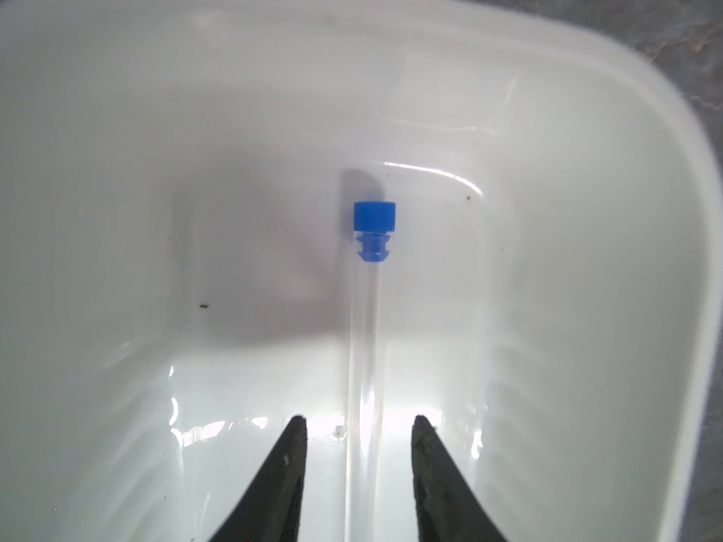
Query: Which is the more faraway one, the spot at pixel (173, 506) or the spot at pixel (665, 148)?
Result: Given the spot at pixel (173, 506) and the spot at pixel (665, 148), the farther one from the lens is the spot at pixel (173, 506).
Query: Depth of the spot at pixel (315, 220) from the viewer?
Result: Along the camera's viewing axis, the spot at pixel (315, 220) is 11.4 centimeters out.
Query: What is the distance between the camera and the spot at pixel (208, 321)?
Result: From the lens, the spot at pixel (208, 321) is about 11.3 centimeters away.
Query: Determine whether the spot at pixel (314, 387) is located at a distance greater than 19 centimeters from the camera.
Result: no
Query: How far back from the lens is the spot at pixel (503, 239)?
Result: The depth of the spot at pixel (503, 239) is 12.5 centimeters.
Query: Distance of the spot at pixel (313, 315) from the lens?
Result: Looking through the camera, the spot at pixel (313, 315) is about 12.2 centimeters away.
